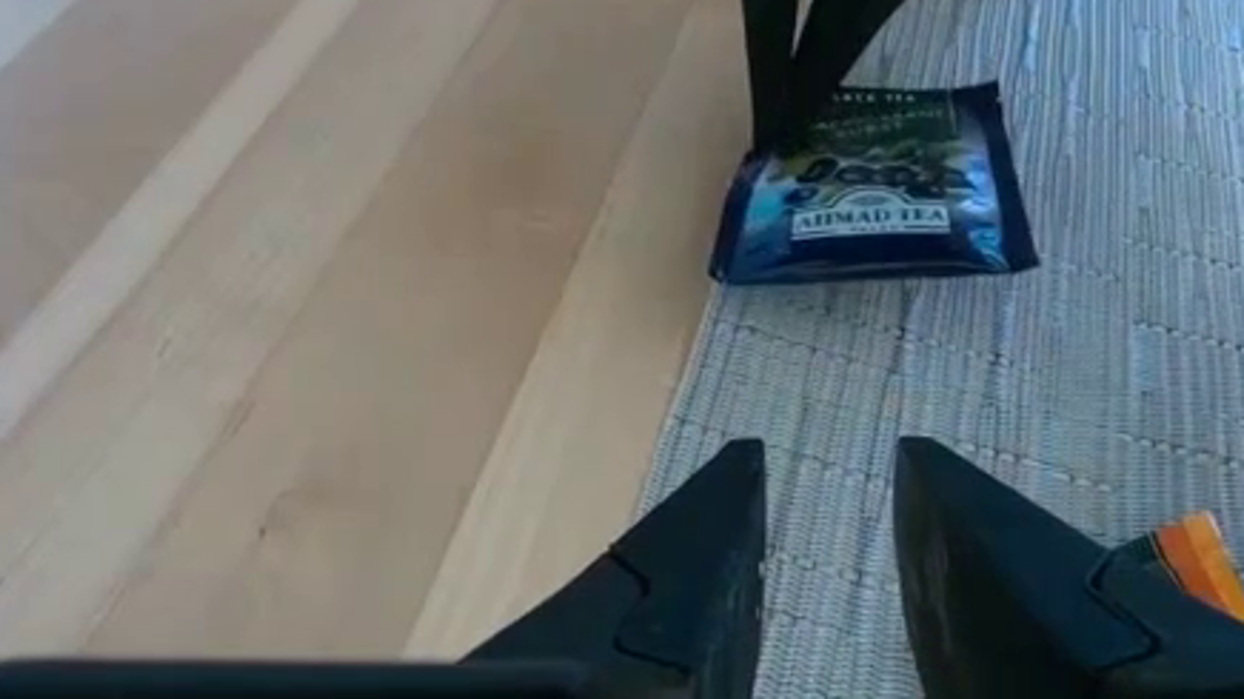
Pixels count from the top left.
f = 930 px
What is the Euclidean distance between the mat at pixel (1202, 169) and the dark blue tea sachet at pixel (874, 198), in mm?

Close to 94 millimeters.

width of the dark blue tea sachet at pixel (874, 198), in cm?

Around 6.9 centimeters, I'd say.

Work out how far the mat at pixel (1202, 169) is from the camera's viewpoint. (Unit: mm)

The depth is 239 millimeters.

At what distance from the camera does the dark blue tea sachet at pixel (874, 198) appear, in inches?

It's roughly 8.3 inches from the lens.

